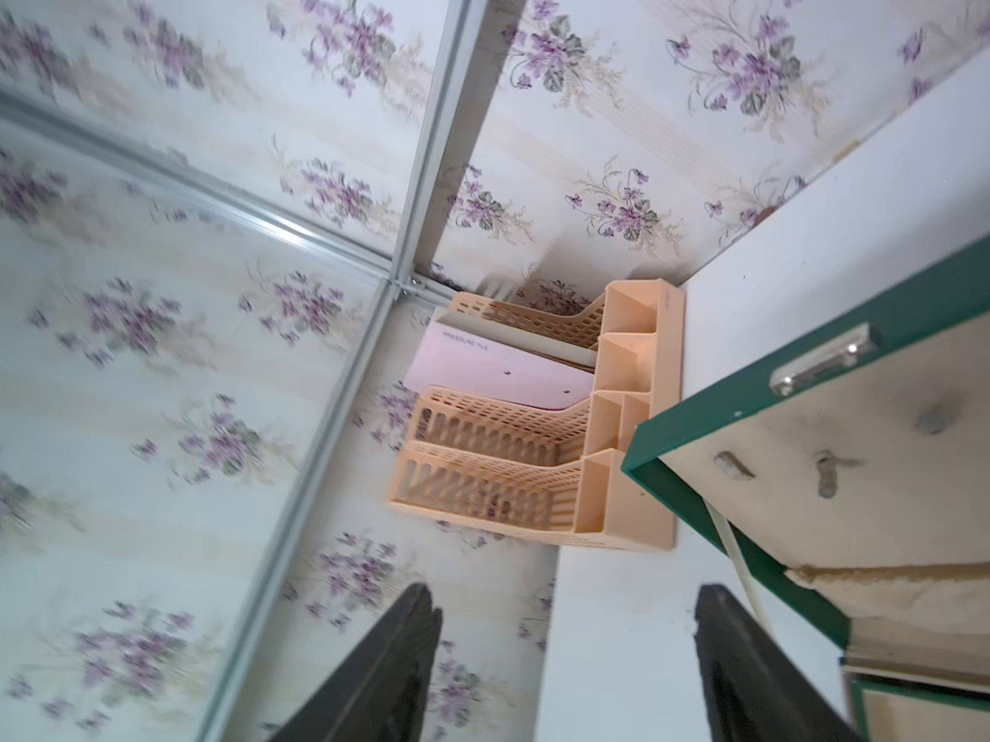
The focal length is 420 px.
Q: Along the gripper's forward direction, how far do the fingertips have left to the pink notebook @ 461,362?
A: The pink notebook @ 461,362 is 40.9 centimeters ahead.
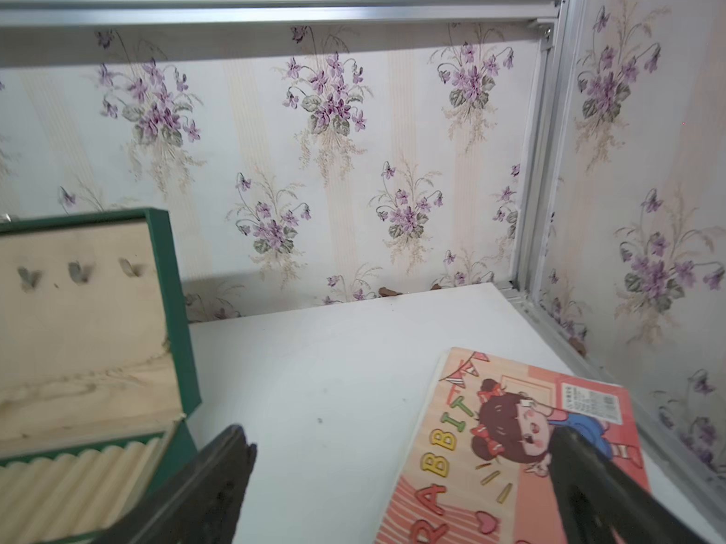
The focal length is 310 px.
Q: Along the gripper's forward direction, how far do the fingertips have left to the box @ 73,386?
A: The box @ 73,386 is 13.2 centimeters ahead.
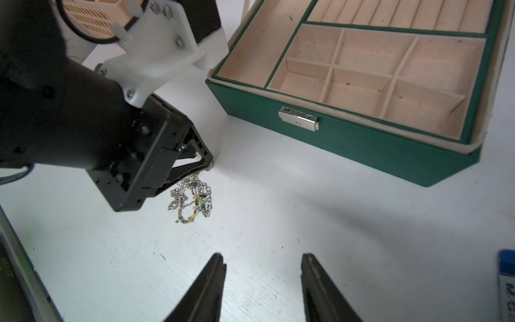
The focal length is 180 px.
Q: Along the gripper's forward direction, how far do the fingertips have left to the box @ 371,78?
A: The box @ 371,78 is 10.5 centimeters ahead.
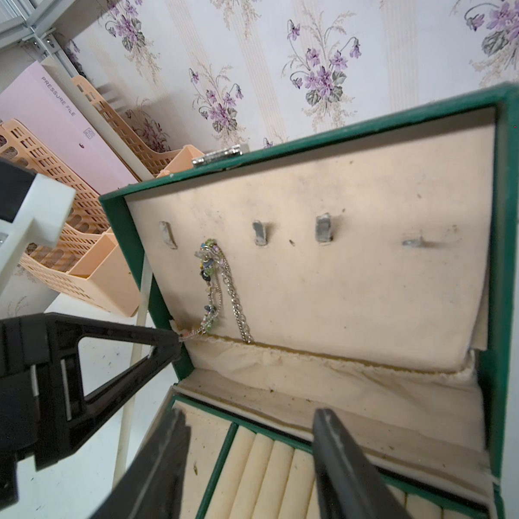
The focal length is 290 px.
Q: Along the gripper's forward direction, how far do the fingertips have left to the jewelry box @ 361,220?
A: The jewelry box @ 361,220 is 7.5 centimeters ahead.
